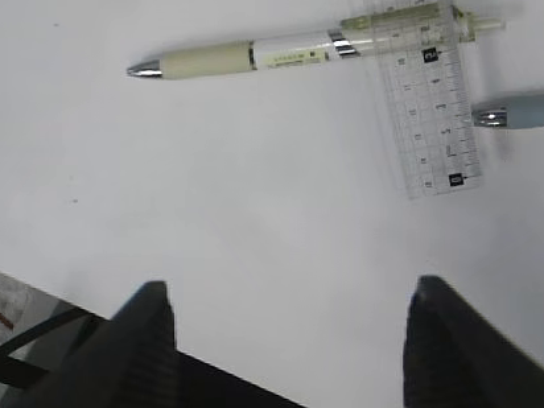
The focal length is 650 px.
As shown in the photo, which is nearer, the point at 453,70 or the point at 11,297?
the point at 453,70

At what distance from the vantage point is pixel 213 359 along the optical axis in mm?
322

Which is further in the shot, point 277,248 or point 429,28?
point 277,248

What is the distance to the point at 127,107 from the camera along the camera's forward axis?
0.930 feet

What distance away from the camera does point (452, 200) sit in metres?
0.267

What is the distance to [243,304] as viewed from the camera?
307 mm

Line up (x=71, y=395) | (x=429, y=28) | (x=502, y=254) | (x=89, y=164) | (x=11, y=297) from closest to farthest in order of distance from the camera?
1. (x=71, y=395)
2. (x=429, y=28)
3. (x=502, y=254)
4. (x=89, y=164)
5. (x=11, y=297)

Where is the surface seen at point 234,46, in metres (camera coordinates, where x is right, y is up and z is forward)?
(-0.015, 0.063, 0.257)

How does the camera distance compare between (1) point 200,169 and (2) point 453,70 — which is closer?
(2) point 453,70

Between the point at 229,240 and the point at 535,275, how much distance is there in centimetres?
13.2

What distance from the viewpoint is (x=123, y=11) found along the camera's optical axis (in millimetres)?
268

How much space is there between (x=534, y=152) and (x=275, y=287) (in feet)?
0.415

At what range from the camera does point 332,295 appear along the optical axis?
295mm

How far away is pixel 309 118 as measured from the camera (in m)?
0.267

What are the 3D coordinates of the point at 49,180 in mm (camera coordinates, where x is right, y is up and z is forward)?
(-103, 11, 305)

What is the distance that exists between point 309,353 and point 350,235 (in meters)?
0.064

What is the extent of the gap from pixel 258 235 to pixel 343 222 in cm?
4.0

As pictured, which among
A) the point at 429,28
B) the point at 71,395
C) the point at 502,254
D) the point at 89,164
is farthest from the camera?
the point at 89,164

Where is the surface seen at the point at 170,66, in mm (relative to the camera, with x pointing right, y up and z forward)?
(-41, 56, 264)

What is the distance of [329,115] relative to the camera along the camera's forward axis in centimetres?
26.5

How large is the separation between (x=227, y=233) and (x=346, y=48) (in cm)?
10.1

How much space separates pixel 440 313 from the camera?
0.335 ft

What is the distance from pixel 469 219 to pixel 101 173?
0.164 metres
